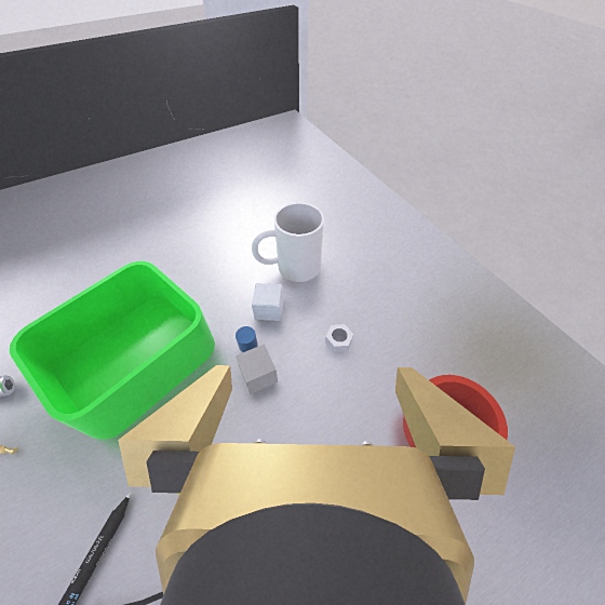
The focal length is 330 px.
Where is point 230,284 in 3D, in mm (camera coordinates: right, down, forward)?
(-110, -27, 504)

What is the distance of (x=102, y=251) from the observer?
0.545m

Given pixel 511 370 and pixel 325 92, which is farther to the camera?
pixel 325 92

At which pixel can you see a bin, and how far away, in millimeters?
(111,348), 437 millimeters

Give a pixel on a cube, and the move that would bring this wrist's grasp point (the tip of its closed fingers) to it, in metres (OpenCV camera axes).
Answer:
(257,368), offset (-0.057, 0.038, 0.214)

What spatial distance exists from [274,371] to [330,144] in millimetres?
568

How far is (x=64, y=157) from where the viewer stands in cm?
65.6

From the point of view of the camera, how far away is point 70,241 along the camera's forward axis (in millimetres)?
559

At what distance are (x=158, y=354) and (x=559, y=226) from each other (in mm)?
1809

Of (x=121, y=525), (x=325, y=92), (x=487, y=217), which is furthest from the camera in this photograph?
(x=325, y=92)

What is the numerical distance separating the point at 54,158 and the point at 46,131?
0.051m

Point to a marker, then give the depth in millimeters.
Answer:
(94, 554), 303 millimeters

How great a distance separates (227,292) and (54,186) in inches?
17.93

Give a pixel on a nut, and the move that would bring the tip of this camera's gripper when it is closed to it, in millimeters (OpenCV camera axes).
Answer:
[341,332], offset (48, 1, 276)

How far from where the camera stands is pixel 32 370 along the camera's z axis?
0.357 m

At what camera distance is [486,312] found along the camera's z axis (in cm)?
47.5

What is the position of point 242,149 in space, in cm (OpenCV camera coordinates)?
(-13.2, -33.5, 72.6)

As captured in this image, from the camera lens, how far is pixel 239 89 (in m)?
0.733

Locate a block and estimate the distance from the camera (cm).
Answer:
(268, 301), 43.9 cm

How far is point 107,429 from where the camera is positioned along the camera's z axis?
35.7cm

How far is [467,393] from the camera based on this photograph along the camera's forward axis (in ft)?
1.220

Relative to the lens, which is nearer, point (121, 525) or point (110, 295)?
point (121, 525)

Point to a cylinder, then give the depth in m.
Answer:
[246,338], 0.419 m
